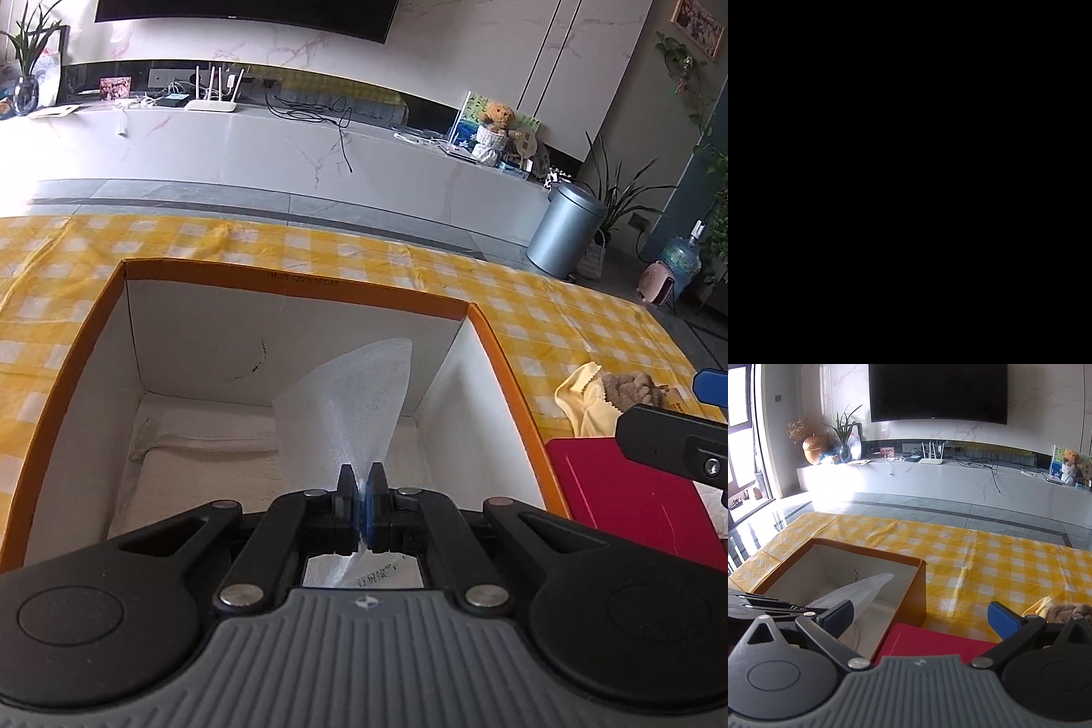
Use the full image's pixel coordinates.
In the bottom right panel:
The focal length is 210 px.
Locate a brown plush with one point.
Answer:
[1070,612]

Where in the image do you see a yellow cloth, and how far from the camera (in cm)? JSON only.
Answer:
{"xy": [1038, 606], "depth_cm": 29.5}

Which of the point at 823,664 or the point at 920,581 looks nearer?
the point at 823,664

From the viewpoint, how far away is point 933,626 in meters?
0.303

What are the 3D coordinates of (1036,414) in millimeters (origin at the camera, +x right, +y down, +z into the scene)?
(960, -1039, 1170)

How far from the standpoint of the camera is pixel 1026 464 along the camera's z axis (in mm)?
1470

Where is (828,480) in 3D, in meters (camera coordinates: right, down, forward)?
(-0.835, -0.666, 1.968)

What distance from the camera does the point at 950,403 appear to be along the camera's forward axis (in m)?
1.320

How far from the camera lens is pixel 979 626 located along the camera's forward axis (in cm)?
29.2

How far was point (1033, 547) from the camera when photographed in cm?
45.1

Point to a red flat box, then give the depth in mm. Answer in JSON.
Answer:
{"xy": [933, 644], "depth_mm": 168}

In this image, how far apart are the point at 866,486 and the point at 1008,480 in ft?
4.002

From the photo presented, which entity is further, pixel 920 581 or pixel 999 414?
pixel 999 414

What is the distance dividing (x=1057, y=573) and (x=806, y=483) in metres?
2.412

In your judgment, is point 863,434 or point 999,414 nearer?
point 999,414

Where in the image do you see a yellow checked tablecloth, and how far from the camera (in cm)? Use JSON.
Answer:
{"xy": [1009, 566], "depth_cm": 40.3}

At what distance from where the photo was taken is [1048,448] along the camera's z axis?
50.39 inches

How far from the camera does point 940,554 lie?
1.470ft

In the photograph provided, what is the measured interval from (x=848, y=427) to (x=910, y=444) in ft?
2.110

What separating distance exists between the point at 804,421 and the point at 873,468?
3.597ft

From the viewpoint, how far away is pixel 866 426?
1.768 meters
